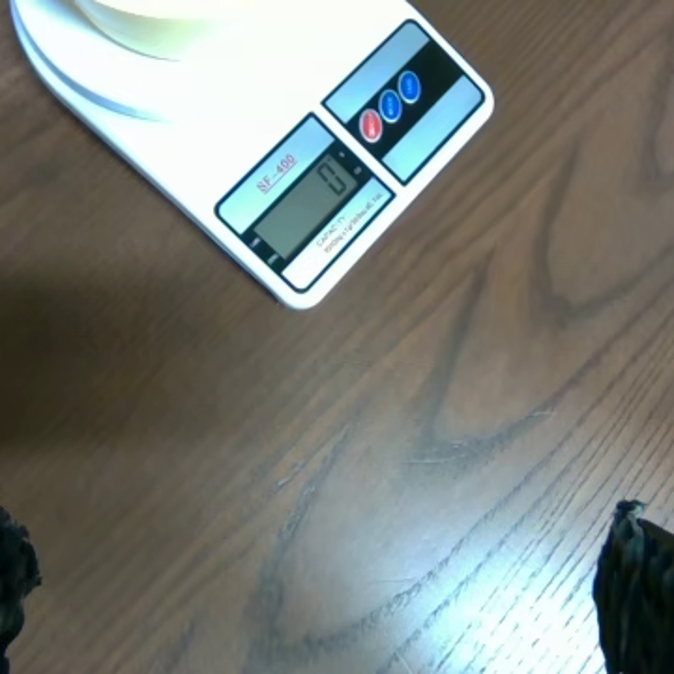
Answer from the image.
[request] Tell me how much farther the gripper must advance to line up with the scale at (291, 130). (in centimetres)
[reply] 21.8 centimetres
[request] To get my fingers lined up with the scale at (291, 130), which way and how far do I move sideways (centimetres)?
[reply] 1.2 centimetres to the left
